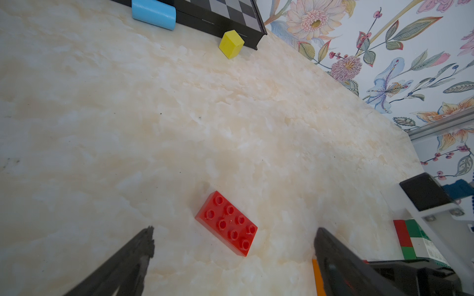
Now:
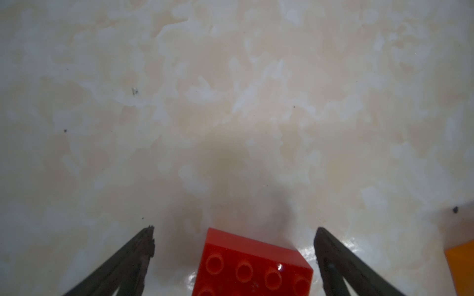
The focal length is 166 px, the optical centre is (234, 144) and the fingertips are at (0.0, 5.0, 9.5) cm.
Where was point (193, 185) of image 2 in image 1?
[210, 170]
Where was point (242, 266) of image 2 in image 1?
[230, 207]
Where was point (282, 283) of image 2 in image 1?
[244, 225]
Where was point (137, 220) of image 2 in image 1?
[176, 172]
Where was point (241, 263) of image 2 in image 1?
[230, 206]
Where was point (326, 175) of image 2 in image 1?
[269, 196]
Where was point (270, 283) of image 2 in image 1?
[240, 220]
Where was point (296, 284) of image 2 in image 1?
[250, 228]
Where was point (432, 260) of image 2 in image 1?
[306, 262]
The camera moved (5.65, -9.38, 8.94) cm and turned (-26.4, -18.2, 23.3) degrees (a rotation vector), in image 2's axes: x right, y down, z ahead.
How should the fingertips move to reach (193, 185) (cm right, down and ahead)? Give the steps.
Match in image 1: (210, 170)
Lens distortion: small
Corrected for the turn = (210, 170) rotated by (26.4, 18.2, -23.3) degrees = (259, 90)
Shift in y = 90 - 185 = -95 px
Pixels from centre = 90 - 144 = -54 px
Depth = (focal length * move down - pixels from centre * move ahead) / shift = (166 * (-9.38) - (-54) * 8.94) / (-95) = (-1557.08 - (-482.76)) / (-95) = -1074.32 / (-95) = 11.3 cm
Right of the camera ~ -2.9 cm
Down from the camera ~ 2.6 cm
From the fingertips = (right, down, depth) - fingertips = (-2.9, 2.6, 11.3) - (0.0, 5.0, 9.5) = (-2.9, -2.4, 1.8) cm
Would closing now pinch that exact spot? no
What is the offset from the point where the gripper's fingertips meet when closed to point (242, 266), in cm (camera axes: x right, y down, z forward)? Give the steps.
Match in image 1: (230, 207)
Lens distortion: small
Corrected for the turn = (230, 207) rotated by (26.4, 18.2, -23.3) degrees = (292, 116)
Shift in y = 116 - 266 = -150 px
Pixels from centre = 116 - 144 = -28 px
Depth = (focal length * move down - pixels from centre * move ahead) / shift = (166 * (-9.38) - (-28) * 8.94) / (-150) = (-1557.08 - (-250.32)) / (-150) = -1306.76 / (-150) = 8.7 cm
Right of the camera ~ 0.4 cm
Down from the camera ~ 6.0 cm
From the fingertips = (right, down, depth) - fingertips = (0.4, 6.0, 8.7) - (0.0, 5.0, 9.5) = (0.4, 1.0, -0.8) cm
Would closing now pinch that exact spot? yes
